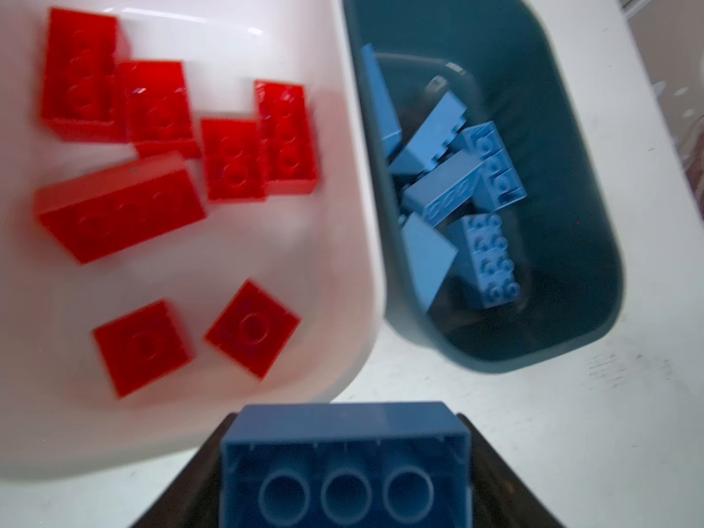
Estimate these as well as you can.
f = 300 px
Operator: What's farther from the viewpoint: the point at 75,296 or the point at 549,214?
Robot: the point at 549,214
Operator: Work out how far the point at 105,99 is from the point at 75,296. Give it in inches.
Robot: ~3.8 inches
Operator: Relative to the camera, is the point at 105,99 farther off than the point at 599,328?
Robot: no
